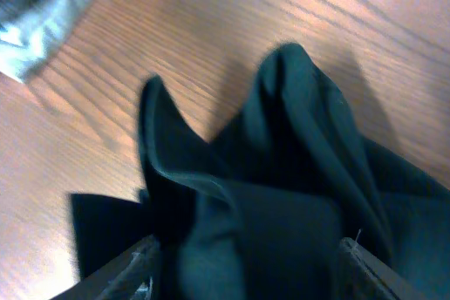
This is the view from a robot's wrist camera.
how far from the cloth located at (22, 29) are the gripper tips right now
Tell me briefly.
Answer:
0.34 meters.
